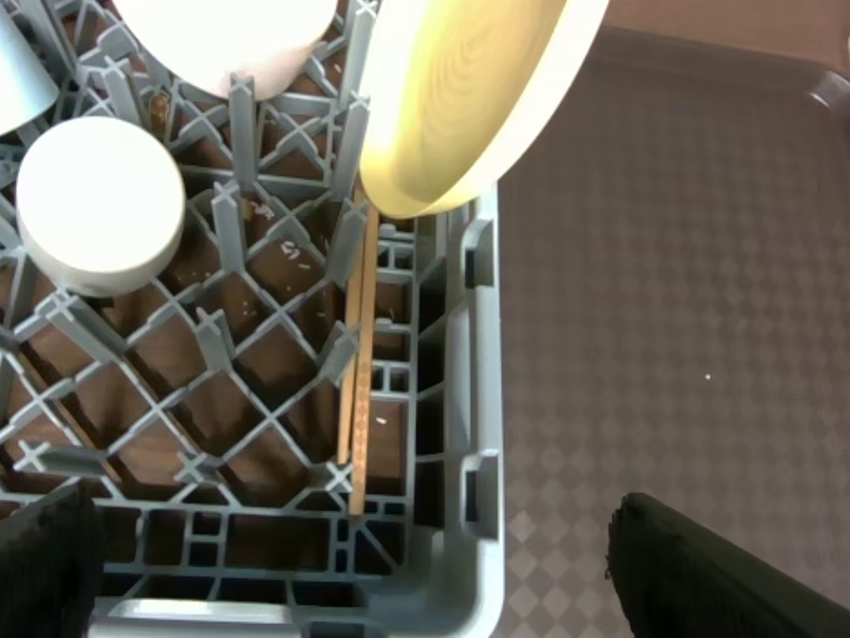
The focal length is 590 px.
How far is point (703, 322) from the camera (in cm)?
35.3
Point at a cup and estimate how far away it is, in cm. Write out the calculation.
Location: (98, 200)
Endpoints: (100, 117), (100, 297)
Size in the image = 297 - 117 = 180 px
Physical size ≈ 6.8 cm
Distance from the camera = focal length × physical size / size in the image = 590 × 6.8 / 180 = 22.3 cm
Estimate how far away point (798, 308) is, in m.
0.366
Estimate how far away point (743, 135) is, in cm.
40.1
